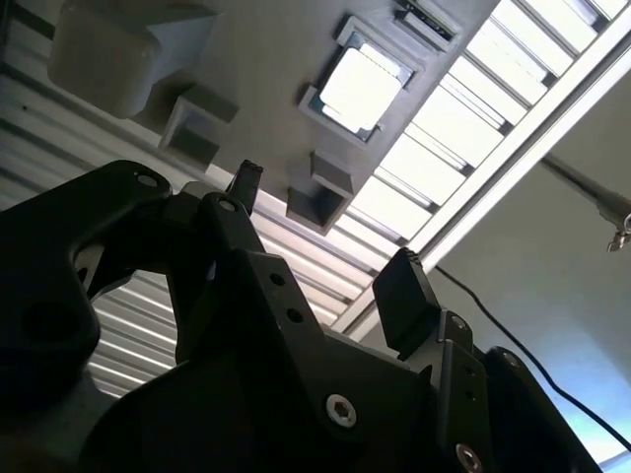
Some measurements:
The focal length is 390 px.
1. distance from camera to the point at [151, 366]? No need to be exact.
Maybe 419 millimetres.
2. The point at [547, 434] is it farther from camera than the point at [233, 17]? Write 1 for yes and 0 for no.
0
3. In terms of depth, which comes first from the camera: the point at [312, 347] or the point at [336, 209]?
That would be the point at [312, 347].
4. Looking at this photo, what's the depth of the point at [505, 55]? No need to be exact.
260 millimetres.
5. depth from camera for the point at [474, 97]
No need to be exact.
I'd estimate 274 millimetres.
